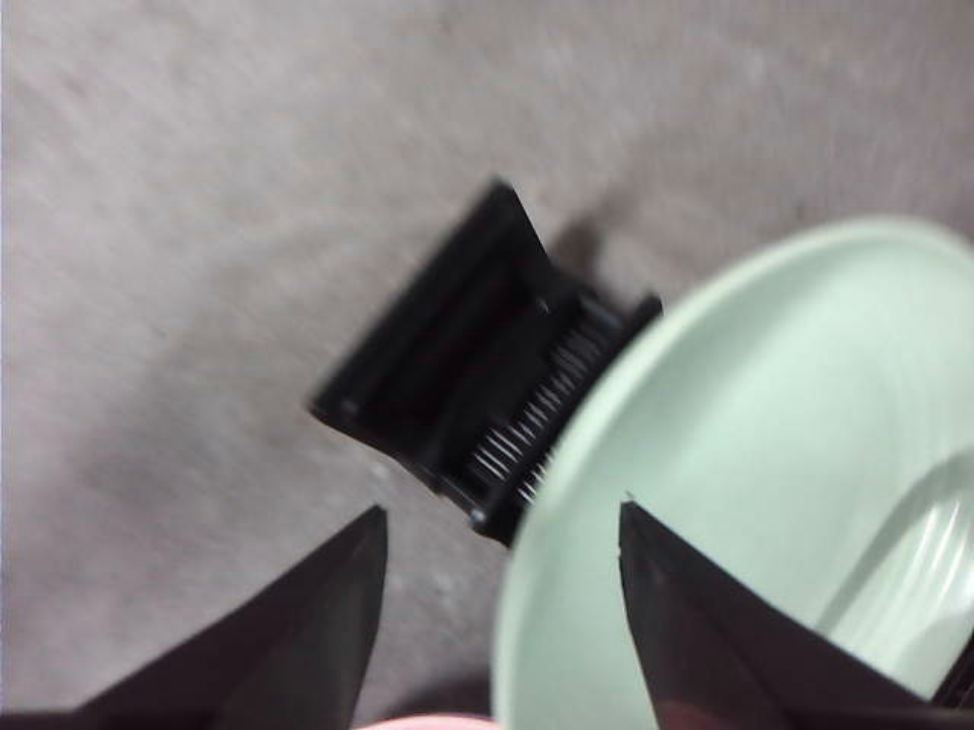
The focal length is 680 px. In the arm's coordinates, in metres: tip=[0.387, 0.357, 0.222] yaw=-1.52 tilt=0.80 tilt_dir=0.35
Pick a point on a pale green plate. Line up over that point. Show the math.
Pale green plate: at (786, 418)
Spot straight below the gripper: (532, 543)
Error right in the image ≈ 0.061 m
Error up in the image ≈ 0.043 m
Image right, in the arm's axes = (cos(yaw), sin(yaw)) = (cos(-1.52), sin(-1.52)) = (0.051, -0.999)
Image up, in the arm's axes = (-sin(yaw), cos(yaw)) = (0.999, 0.051)
Move = error right × image right + error up × image up = 0.061 × (0.051, -0.999) + 0.043 × (0.999, 0.051) = (0.046, -0.059) m
Target = tip + move = (0.387, 0.357) + (0.046, -0.059) = (0.433, 0.298) m
Distance to move = √(0.046² + (-0.059)²) = 0.075 m
Lined up already (within 0.02 m)? 0.075 ≥ 0.02, so no
